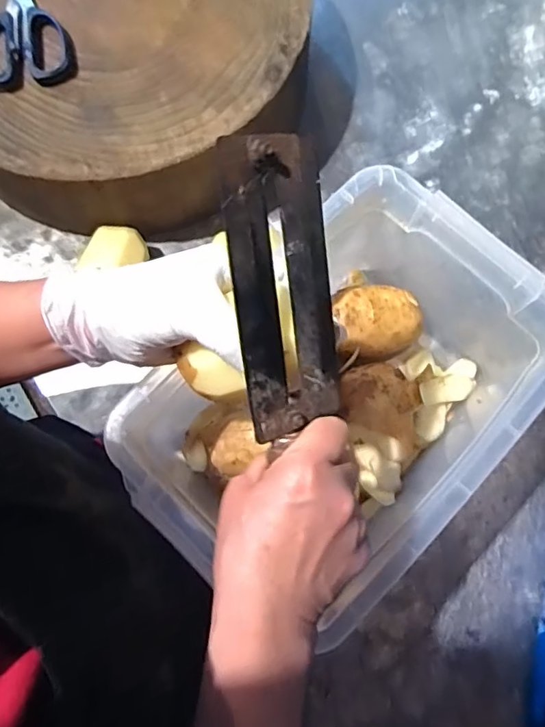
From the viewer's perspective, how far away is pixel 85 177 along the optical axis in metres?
0.461

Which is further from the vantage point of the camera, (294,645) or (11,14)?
(11,14)

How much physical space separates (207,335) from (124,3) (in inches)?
16.16

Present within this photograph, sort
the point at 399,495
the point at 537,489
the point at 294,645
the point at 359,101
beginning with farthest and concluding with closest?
1. the point at 359,101
2. the point at 537,489
3. the point at 399,495
4. the point at 294,645

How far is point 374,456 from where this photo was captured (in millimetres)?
457

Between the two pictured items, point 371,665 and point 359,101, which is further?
point 359,101

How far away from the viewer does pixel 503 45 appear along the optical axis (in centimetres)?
62.6

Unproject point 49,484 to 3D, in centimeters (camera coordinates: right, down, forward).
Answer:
(-11.4, 6.2, 26.9)

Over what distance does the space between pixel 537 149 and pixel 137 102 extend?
1.417 feet

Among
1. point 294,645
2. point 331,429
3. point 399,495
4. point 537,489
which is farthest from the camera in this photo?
point 537,489

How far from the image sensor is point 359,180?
0.424 metres

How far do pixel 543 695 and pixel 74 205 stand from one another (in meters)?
0.607

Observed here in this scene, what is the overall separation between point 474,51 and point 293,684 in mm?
679

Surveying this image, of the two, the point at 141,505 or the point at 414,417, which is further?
the point at 414,417

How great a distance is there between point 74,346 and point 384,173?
0.272 meters

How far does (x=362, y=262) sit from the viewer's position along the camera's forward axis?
547mm

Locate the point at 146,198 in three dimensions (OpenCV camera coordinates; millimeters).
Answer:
(-119, -157, 499)

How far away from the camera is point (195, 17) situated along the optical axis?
19.57 inches

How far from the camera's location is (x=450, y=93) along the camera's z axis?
60.7 centimetres

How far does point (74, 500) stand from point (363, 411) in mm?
262

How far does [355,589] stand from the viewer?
0.363 meters

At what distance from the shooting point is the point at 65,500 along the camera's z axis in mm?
272

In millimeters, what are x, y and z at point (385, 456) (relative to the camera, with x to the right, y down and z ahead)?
(97, 80, 454)
